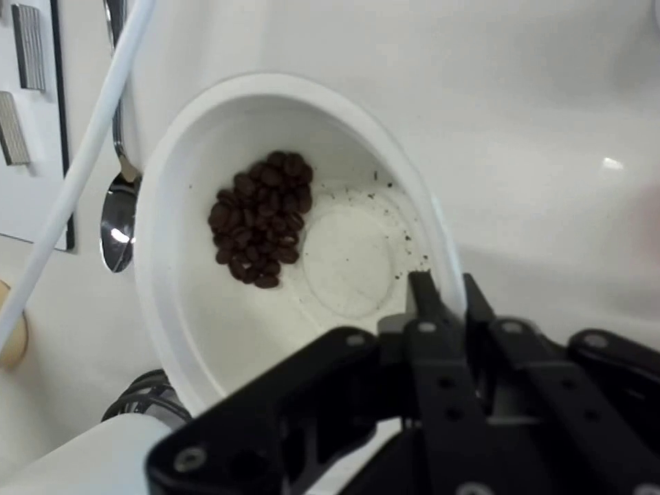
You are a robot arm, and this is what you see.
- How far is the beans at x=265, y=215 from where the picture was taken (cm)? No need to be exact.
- 21 centimetres
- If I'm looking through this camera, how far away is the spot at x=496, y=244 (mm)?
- 259 millimetres
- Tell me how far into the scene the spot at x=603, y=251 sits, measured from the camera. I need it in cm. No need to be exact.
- 24 centimetres
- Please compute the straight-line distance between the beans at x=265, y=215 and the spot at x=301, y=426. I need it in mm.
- 122 millimetres
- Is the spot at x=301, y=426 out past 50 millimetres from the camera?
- yes
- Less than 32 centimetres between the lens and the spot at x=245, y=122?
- yes
